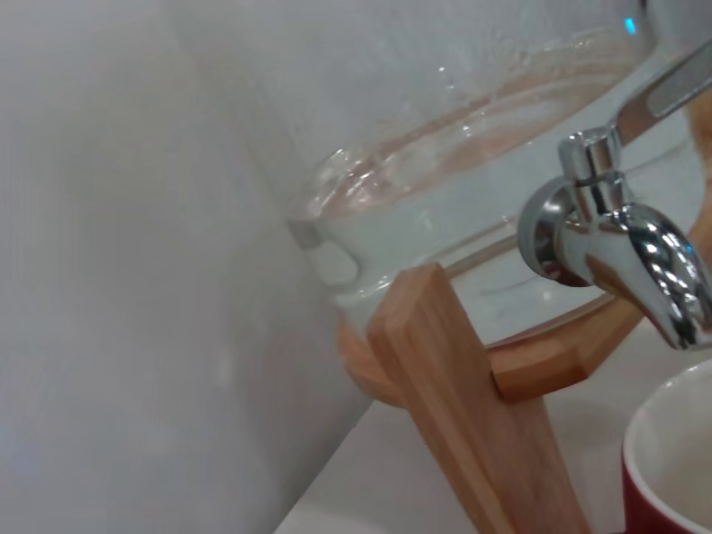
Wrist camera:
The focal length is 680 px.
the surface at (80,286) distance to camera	31 cm.
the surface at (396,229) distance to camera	22 cm.
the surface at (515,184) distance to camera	20 cm.
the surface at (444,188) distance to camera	21 cm.
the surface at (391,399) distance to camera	24 cm.
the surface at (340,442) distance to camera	42 cm.
